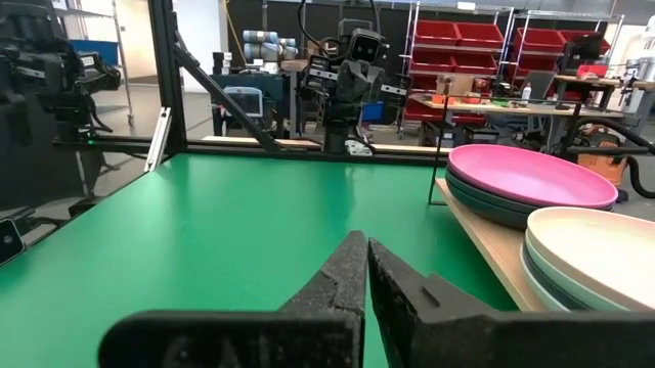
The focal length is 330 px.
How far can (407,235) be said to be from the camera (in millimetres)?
449

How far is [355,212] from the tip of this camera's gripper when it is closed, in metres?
0.40

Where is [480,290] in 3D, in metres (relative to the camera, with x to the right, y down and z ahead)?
(0.161, 0.112, 0.350)

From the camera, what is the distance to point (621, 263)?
0.29 meters

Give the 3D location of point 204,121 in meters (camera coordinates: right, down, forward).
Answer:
(-1.468, -0.762, 3.883)

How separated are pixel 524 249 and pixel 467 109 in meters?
2.76

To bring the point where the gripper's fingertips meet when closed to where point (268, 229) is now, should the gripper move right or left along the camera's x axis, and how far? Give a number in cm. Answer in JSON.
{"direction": "left", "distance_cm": 9.1}

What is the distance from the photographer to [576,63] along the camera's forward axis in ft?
11.97

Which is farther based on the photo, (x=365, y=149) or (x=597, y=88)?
(x=597, y=88)

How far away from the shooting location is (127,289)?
321mm

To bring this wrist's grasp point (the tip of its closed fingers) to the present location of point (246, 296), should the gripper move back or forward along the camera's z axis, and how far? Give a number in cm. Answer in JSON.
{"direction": "forward", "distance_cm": 21.4}

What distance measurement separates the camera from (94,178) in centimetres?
260.8

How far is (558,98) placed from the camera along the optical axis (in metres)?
3.25

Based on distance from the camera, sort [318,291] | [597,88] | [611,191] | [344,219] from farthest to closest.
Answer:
[597,88] > [344,219] > [611,191] > [318,291]

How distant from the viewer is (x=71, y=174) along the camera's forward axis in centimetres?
229.6

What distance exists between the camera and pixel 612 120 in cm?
269.3

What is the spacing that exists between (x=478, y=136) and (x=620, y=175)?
3.643ft

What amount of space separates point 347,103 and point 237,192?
30.1 centimetres

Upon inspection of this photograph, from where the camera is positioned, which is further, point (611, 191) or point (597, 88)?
point (597, 88)

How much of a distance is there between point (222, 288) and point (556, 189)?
417 millimetres

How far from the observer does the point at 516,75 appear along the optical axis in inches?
148.88

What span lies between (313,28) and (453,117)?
5.829 feet

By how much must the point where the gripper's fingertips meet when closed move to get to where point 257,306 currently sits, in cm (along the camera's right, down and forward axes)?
(-7.8, 9.5, 20.3)

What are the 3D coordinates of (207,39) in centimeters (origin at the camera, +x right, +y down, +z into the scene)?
(-144.2, -173.8, 389.7)

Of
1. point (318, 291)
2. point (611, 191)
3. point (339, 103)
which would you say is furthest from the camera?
point (339, 103)

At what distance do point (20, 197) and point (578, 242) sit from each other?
281.9 cm

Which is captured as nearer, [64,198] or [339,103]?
[339,103]
